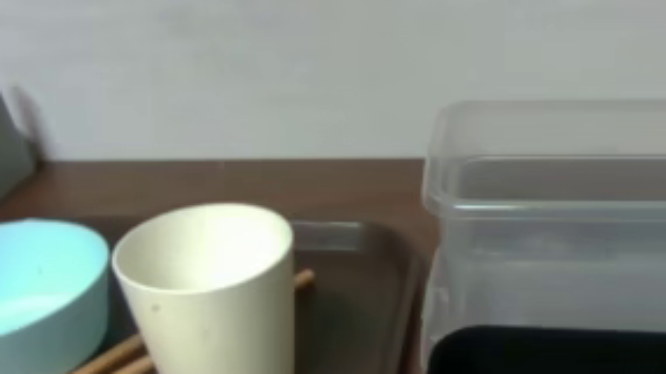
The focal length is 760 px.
Give me the depth of the spot at pixel <195, 155>. [millimeters] A rough figure will do.
Answer: 655
Please estimate how far the spot at pixel <99, 213> lies from the spot at pixel <297, 153>. [millimeters] A rough figure will do.
Answer: 158
What's the distance between the spot at pixel <622, 68> and the spot at pixel <195, 155>? [millimeters] A rough figure will do.
Answer: 350
How far does the camera sit from the spot at pixel <354, 139>? [millimeters] A rough figure will do.
Answer: 624
What depth would a depth sensor at the camera report for the spot at pixel <297, 153>? [millimeters] A rough figure will do.
Answer: 638
the depth at the spot at pixel <153, 197>? [millimeters] A rough figure will do.
Answer: 595
Please estimate how far the spot at pixel <424, 134> lies from the spot at pixel <153, 197>. [millimeters] A rough figure will do.
Answer: 212
the depth at the spot at pixel <99, 213>? [millimeters] A rough figure will do.
Answer: 579
